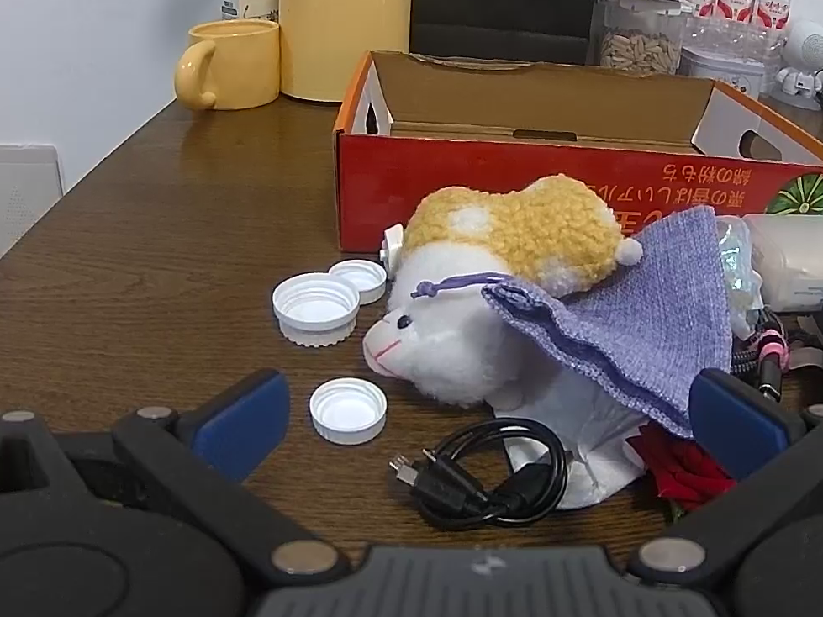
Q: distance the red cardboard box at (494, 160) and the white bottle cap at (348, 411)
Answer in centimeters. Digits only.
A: 15.5
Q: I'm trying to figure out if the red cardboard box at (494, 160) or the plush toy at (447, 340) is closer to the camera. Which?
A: plush toy
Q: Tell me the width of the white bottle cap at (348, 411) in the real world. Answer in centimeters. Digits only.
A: 3.1
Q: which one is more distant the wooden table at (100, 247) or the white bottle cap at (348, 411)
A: wooden table
